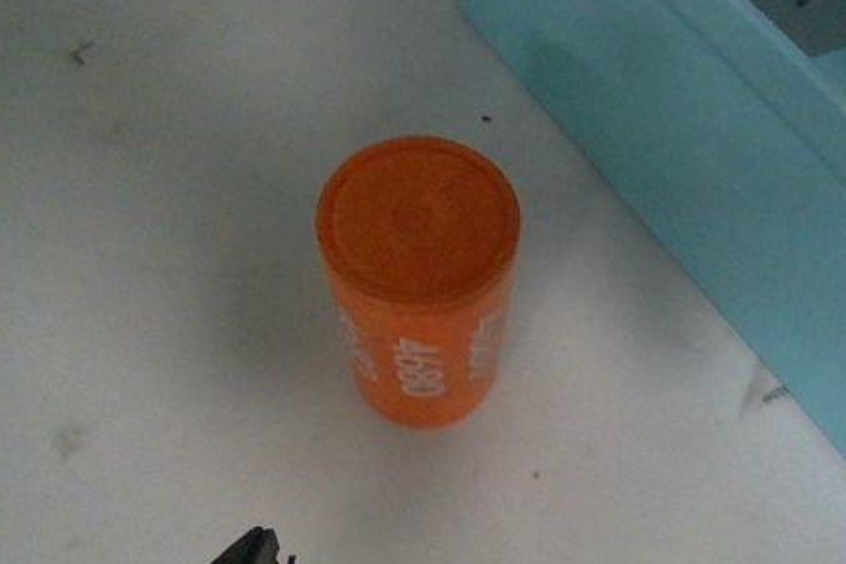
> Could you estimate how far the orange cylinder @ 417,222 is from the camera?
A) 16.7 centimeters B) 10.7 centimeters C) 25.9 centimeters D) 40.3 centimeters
A
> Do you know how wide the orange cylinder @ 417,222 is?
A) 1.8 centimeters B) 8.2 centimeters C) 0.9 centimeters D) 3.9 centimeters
D
